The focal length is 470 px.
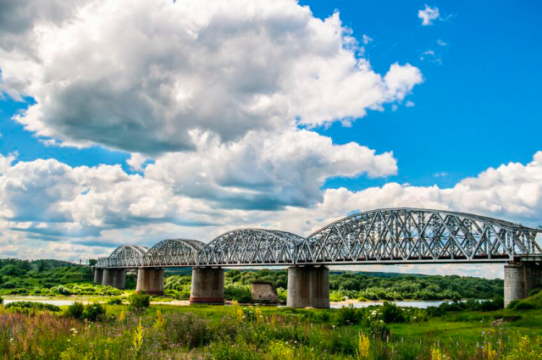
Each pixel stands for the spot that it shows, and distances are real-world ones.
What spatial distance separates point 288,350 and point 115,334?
8411 mm

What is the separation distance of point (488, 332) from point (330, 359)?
1061 cm

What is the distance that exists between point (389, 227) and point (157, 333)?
6211 cm

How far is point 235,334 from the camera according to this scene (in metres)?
21.0

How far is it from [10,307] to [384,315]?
28.6 meters

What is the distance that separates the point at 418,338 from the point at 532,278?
41830mm

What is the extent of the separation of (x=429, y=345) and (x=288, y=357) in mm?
7262

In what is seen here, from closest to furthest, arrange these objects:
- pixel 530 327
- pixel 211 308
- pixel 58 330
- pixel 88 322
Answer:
pixel 58 330, pixel 88 322, pixel 530 327, pixel 211 308

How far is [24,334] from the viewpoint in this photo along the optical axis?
18.0 m

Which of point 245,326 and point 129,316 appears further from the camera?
point 129,316

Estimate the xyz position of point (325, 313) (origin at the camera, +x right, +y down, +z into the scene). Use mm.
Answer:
(4146, 10156, 35344)

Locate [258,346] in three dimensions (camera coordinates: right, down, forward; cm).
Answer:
(-49, 658, 1845)

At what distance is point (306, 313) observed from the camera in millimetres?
44594

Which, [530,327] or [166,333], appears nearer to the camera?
[166,333]

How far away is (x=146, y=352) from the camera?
15.0 m

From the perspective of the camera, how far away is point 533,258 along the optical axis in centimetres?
5650

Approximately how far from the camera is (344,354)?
1784 cm

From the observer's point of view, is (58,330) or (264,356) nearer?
(264,356)

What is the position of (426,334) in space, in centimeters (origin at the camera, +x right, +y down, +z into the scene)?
(835, 828, 2502)

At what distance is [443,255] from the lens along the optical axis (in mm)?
70875

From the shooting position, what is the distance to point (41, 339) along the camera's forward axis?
16250 millimetres

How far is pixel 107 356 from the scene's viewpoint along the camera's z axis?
1354 centimetres

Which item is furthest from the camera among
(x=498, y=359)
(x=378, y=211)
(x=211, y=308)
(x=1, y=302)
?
(x=378, y=211)
